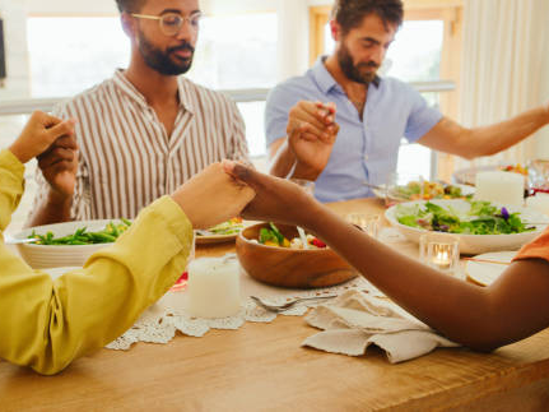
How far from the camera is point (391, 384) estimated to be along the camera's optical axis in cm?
94

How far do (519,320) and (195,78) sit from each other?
28.2 ft

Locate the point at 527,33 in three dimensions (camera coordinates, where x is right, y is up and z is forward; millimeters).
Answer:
(1874, 1272, 4740)

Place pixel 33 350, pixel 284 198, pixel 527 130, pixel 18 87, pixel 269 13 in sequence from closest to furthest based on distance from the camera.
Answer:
1. pixel 33 350
2. pixel 284 198
3. pixel 527 130
4. pixel 18 87
5. pixel 269 13

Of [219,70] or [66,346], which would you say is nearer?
[66,346]

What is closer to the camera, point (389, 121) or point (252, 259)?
point (252, 259)

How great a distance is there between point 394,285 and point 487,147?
1.92 meters

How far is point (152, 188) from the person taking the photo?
7.58 feet

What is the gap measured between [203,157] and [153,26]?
50cm

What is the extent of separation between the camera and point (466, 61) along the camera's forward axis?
203 inches

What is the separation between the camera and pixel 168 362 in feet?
3.30

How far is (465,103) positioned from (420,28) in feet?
5.04

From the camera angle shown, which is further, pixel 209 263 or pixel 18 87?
pixel 18 87

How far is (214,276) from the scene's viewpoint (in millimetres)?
1174

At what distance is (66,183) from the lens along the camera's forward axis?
5.30ft

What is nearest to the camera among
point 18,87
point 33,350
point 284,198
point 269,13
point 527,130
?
point 33,350

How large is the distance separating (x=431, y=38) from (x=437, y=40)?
0.12 m

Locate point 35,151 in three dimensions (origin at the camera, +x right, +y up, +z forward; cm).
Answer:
(-55, 13, 145)

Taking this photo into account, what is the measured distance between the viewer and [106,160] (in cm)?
226

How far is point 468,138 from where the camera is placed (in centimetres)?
285

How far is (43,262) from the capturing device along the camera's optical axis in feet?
4.47

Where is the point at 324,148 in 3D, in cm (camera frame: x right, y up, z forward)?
(15, 18, 196)

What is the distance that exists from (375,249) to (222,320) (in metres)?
0.31
